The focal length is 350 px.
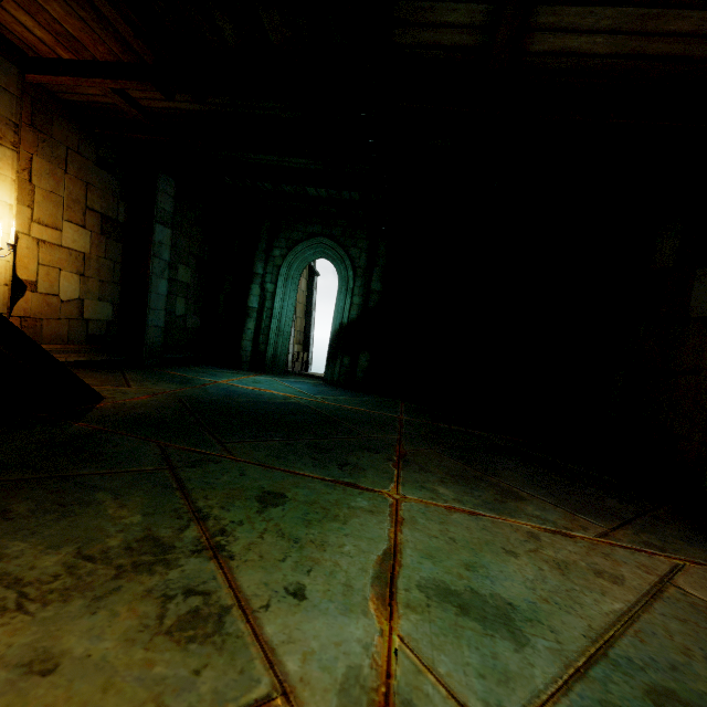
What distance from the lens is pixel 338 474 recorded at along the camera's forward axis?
391 centimetres

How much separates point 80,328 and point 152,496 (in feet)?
20.9

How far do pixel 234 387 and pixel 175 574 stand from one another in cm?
616

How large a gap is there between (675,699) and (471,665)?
1.03m

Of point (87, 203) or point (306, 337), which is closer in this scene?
point (87, 203)

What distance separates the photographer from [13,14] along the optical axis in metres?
4.76

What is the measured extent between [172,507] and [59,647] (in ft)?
3.99

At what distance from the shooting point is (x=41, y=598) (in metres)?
1.73

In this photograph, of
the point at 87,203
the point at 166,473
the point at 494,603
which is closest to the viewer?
the point at 494,603

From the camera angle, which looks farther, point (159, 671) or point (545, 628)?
point (545, 628)

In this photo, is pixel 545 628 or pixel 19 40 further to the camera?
pixel 19 40

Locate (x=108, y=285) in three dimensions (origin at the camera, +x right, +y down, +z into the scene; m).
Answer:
(-5.54, -1.54, 8.01)

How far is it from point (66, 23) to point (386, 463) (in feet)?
23.8

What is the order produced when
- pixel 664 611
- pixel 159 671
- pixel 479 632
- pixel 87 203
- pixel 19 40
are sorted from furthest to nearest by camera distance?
pixel 87 203
pixel 19 40
pixel 664 611
pixel 479 632
pixel 159 671

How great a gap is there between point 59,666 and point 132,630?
0.88ft

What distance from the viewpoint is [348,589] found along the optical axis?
7.02 ft

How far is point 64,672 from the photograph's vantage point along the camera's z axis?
4.64ft

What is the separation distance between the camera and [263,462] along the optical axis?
389cm

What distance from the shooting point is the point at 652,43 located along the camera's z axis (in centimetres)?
368

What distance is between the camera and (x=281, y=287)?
10.9 metres

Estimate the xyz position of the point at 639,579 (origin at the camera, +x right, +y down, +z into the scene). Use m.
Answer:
(2.25, 1.78, 2.79)

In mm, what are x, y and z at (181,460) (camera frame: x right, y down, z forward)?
(-1747, 1084, 3596)

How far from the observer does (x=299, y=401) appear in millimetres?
7527
